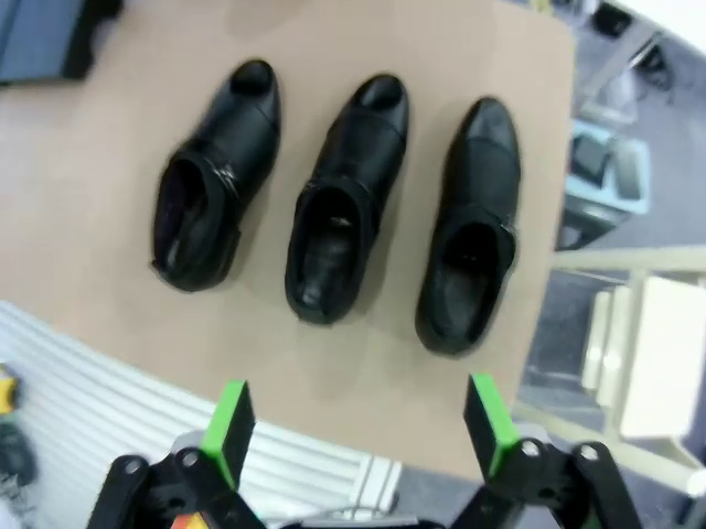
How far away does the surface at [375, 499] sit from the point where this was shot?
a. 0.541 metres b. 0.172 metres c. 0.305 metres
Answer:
a
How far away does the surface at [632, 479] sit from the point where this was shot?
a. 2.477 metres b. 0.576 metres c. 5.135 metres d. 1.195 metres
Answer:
d
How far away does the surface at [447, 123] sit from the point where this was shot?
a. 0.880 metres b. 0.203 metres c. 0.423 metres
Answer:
c
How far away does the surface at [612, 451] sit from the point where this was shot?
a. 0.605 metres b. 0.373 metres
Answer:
a
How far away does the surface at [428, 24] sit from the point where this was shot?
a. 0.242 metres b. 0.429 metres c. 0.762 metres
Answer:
b
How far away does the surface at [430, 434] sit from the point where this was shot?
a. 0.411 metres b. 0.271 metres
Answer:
a
